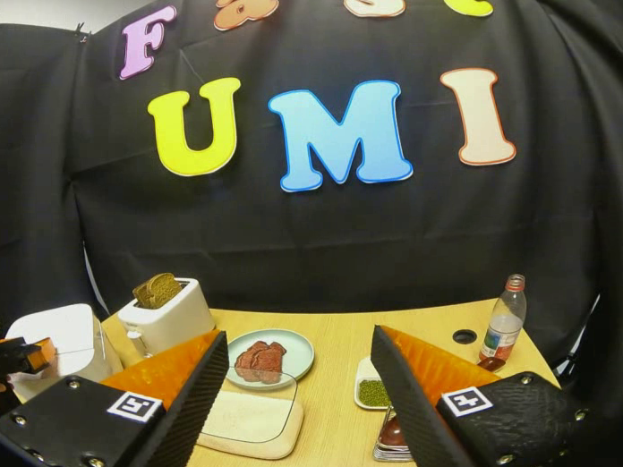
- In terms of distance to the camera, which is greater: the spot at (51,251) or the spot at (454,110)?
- The spot at (51,251) is farther.
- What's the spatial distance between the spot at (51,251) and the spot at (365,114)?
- Estimated: 47.9 in.
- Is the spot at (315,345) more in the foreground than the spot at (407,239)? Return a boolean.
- true
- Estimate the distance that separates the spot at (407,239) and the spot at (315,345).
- Best guess: 14.2 in.
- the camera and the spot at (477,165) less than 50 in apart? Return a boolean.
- true
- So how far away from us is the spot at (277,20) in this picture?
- Its depth is about 23.2 in.
